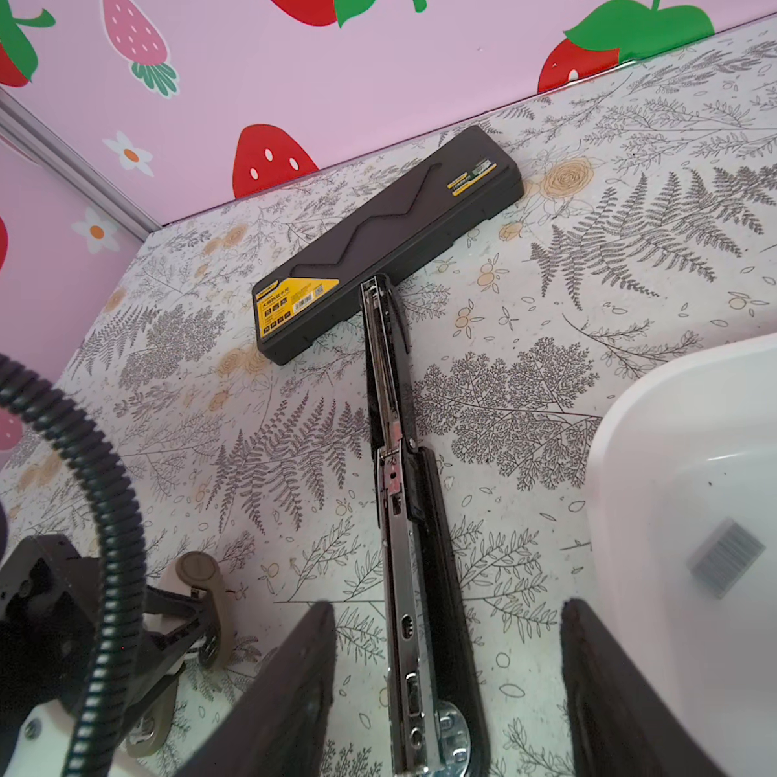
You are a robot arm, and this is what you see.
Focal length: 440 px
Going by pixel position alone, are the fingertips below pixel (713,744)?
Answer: no
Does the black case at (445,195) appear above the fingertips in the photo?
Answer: yes
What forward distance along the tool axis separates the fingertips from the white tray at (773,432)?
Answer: approximately 89mm
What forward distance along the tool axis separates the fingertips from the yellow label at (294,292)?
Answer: approximately 303mm
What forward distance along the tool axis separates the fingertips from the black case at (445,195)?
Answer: approximately 308mm
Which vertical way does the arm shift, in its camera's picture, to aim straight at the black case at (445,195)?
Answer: up
